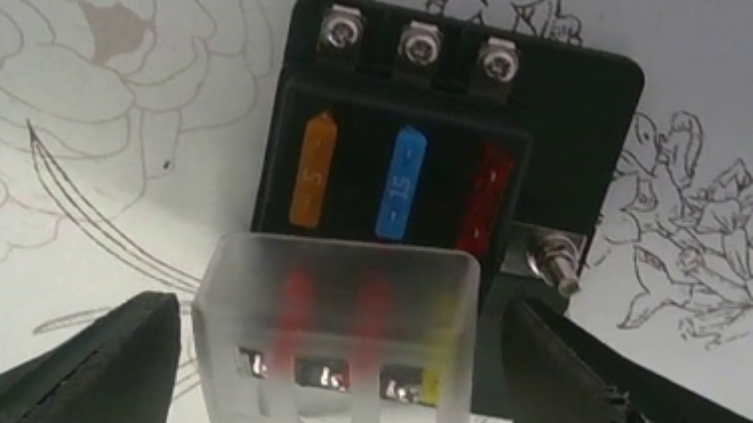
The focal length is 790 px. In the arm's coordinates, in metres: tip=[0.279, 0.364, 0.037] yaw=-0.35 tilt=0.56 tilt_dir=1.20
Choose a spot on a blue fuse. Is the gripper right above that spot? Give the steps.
Blue fuse: at (410, 145)
Going straight down, the gripper lands at: (321, 314)
Gap right in the image ≈ 0.016 m
Gap up in the image ≈ 0.032 m
Image right, in the arm's axes = (cos(yaw), sin(yaw)) = (cos(-0.35), sin(-0.35)) = (0.939, -0.343)
Image up, in the arm's axes = (-sin(yaw), cos(yaw)) = (0.343, 0.939)
Move = gap right · image right + gap up · image up = 0.016 · (0.939, -0.343) + 0.032 · (0.343, 0.939) = (0.026, 0.025) m
Target = tip + move = (0.279, 0.364) + (0.026, 0.025) = (0.305, 0.389) m
Length of the move = √(0.026² + 0.025²) = 0.036 m
Lined up (within 0.02 m)? 0.036 ≥ 0.02, so no
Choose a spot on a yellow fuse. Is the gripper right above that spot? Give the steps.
Yellow fuse: at (320, 133)
Going straight down, the gripper lands at: (321, 314)
Gap right in the image ≈ -0.001 m
Gap up in the image ≈ 0.034 m
Image right, in the arm's axes = (cos(yaw), sin(yaw)) = (cos(-0.35), sin(-0.35)) = (0.939, -0.343)
Image up, in the arm's axes = (-sin(yaw), cos(yaw)) = (0.343, 0.939)
Move = gap right · image right + gap up · image up = -0.001 · (0.939, -0.343) + 0.034 · (0.343, 0.939) = (0.011, 0.032) m
Target = tip + move = (0.279, 0.364) + (0.011, 0.032) = (0.290, 0.396) m
Length of the move = √(0.011² + 0.032²) = 0.034 m
Lined up (within 0.02 m)? 0.034 ≥ 0.02, so no
